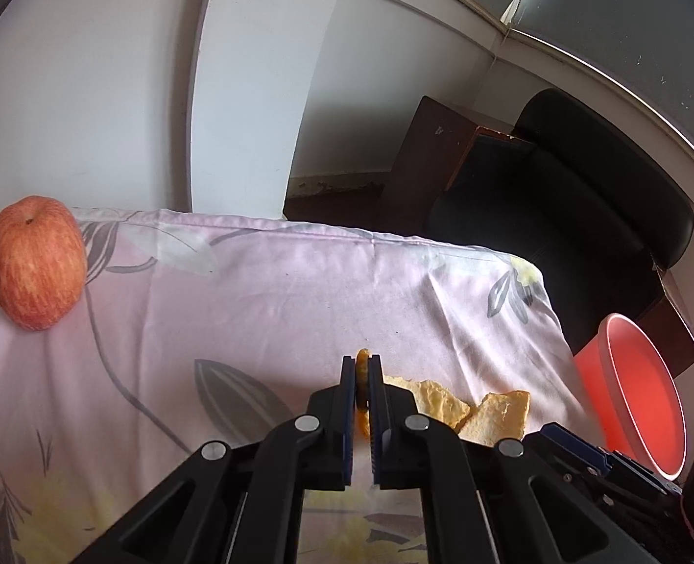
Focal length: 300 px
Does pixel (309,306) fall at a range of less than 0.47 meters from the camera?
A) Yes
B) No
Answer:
A
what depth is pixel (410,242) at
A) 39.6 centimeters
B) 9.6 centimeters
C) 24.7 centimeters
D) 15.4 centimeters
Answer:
C
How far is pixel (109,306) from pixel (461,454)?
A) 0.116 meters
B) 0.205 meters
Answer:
B
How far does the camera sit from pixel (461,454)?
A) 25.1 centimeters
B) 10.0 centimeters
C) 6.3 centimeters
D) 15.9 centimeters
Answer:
C
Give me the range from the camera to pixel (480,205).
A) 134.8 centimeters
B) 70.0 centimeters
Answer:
B
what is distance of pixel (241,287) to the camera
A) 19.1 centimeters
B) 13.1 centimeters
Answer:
A
